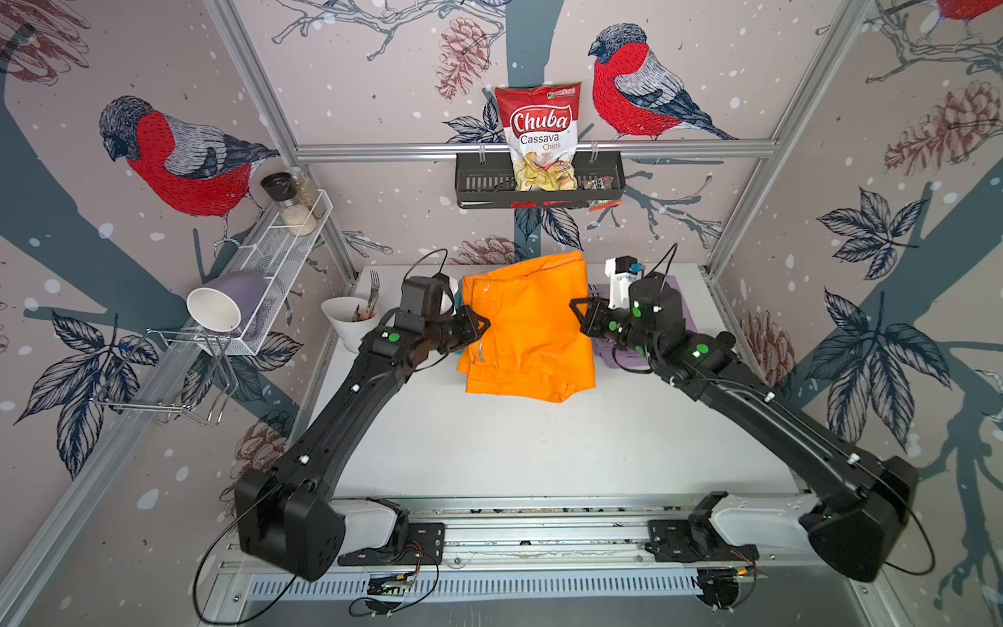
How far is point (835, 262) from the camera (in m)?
0.80
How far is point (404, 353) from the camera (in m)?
0.53
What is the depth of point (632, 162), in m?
1.03
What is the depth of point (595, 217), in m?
1.17
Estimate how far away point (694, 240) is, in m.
1.23
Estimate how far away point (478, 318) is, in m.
0.76
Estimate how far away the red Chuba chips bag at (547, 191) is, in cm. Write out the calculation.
Real size ~ 13.4 cm
Edges: (519, 192), (575, 190)
Size in pixels = sqrt((575 - 519)**2 + (192 - 190)**2) = 56 px
Focal length ~ 380 px
Distance = focal length * real size / size in pixels = 380 * 13.4 / 56 = 90.9 cm
